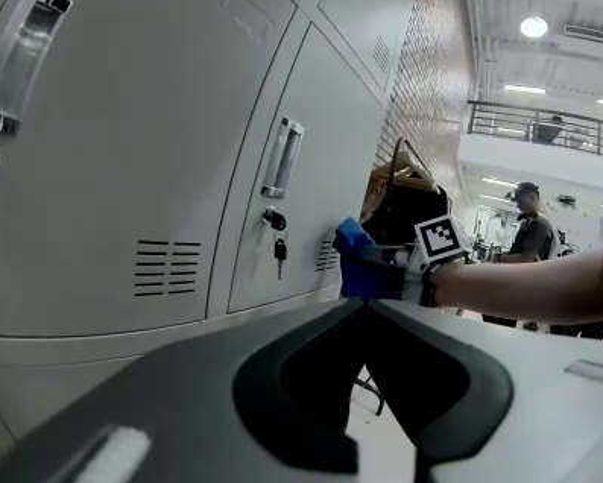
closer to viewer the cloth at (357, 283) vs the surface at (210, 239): the surface at (210, 239)
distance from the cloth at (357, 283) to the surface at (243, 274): 0.201 m
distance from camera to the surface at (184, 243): 0.247 m
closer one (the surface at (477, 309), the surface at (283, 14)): the surface at (283, 14)
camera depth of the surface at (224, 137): 0.233 m
